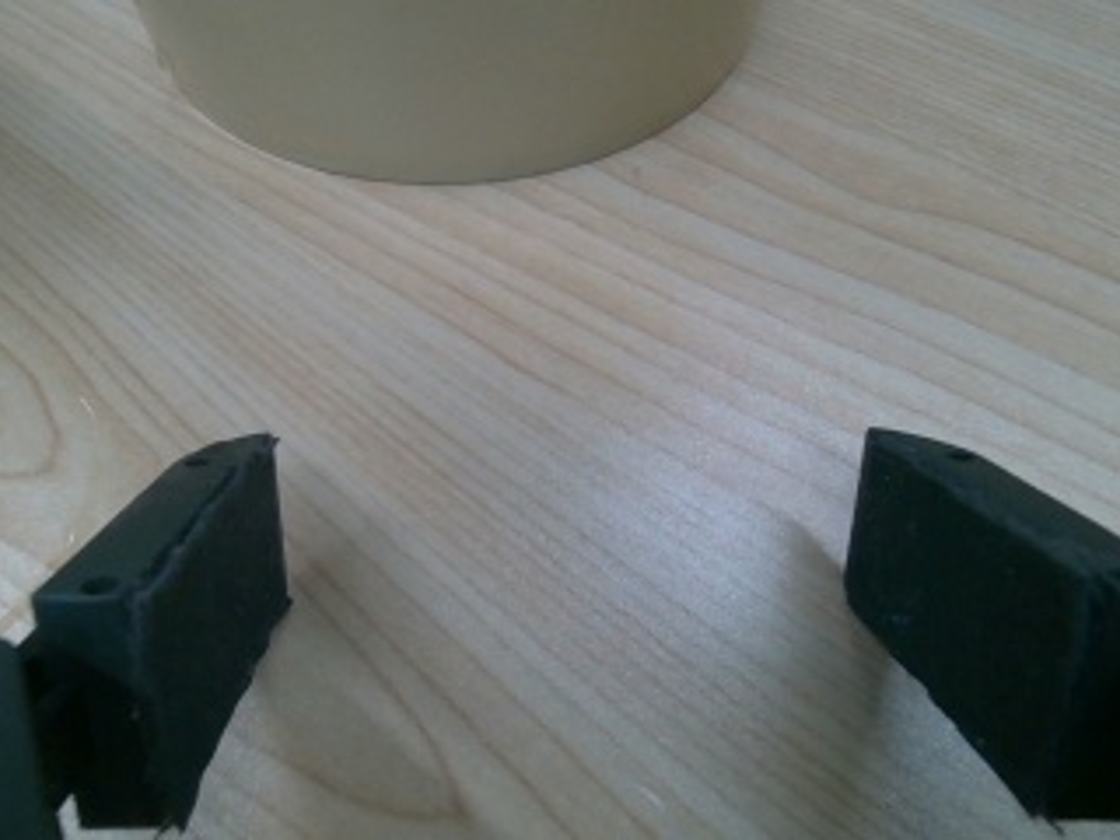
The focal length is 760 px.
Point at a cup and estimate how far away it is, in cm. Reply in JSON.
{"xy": [435, 92], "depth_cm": 12.2}
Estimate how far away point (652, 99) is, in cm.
13.7
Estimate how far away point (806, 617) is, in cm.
10.1
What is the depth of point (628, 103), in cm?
13.4
